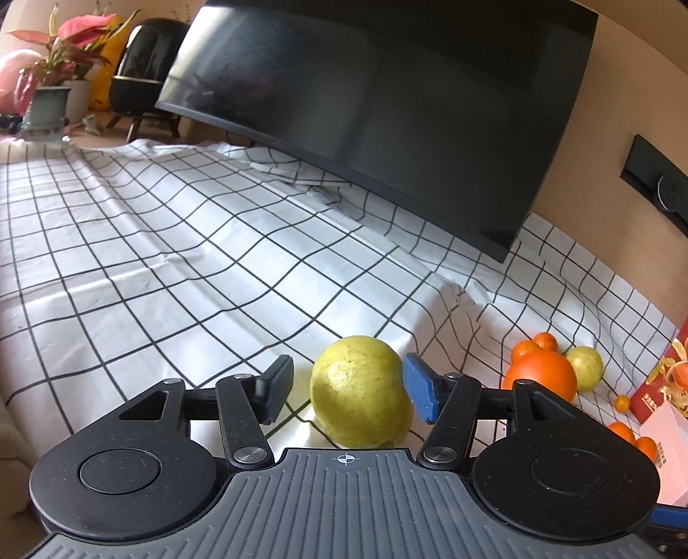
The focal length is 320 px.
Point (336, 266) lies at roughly 301 mm from the camera.
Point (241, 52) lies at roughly 448 mm from the camera.
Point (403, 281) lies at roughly 312 mm from the camera.
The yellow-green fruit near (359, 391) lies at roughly 138 mm from the camera.
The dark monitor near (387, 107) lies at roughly 377 mm from the camera.
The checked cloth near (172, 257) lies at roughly 262 mm from the camera.
